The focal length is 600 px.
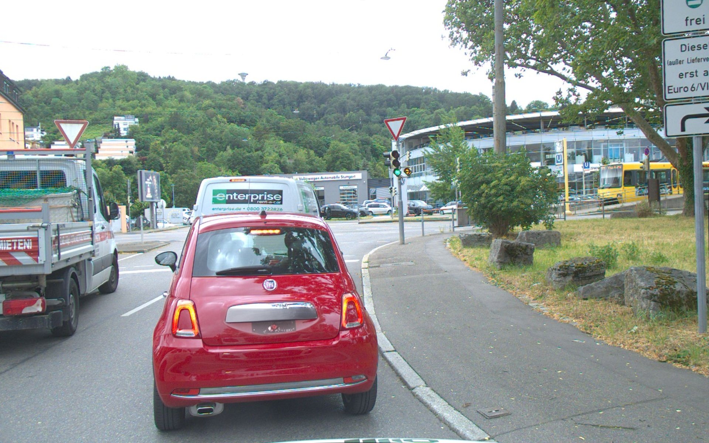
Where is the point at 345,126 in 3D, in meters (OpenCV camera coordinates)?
(-0.91, -5.43, 37.05)

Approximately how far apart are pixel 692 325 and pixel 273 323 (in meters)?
4.65

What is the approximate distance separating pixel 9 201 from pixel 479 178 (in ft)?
44.5

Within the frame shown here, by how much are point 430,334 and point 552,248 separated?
7.16m

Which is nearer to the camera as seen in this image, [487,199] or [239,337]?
[239,337]

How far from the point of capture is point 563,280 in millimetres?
8954

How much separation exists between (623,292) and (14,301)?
7.51 meters

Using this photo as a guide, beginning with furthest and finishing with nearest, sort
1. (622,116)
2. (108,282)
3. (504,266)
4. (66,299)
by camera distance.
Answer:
1. (504,266)
2. (108,282)
3. (66,299)
4. (622,116)

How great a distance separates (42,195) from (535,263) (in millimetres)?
8186

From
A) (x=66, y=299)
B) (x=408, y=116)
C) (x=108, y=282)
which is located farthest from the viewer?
(x=408, y=116)

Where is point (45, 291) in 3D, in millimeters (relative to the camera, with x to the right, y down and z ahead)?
(-4160, 930, 7872)

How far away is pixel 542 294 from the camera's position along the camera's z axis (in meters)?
8.80

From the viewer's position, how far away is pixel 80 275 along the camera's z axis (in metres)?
8.86

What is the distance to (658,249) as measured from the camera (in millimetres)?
13200

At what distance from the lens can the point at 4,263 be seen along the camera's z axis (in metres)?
6.04

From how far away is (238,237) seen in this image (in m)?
4.26

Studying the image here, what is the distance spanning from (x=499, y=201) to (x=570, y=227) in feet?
16.0

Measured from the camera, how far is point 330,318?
13.5 feet

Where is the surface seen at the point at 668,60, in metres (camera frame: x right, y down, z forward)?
(3.08, -1.50, 5.95)

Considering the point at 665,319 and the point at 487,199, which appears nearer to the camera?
the point at 665,319

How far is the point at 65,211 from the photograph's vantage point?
7.93 m

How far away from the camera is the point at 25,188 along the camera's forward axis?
852 centimetres

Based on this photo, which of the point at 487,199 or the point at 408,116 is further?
the point at 408,116
